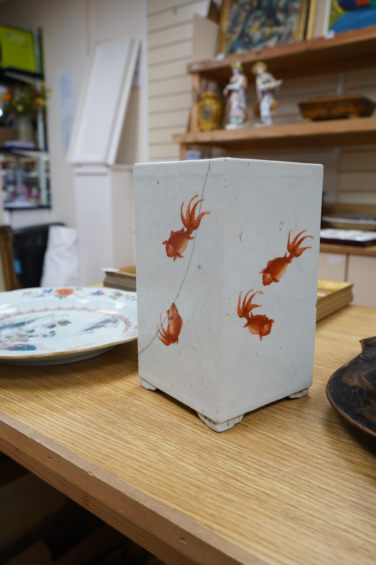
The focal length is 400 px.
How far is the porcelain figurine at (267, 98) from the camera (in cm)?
201.4
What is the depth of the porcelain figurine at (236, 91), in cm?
211.5
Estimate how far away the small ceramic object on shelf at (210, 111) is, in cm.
222.3
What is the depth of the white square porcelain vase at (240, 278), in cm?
39.0
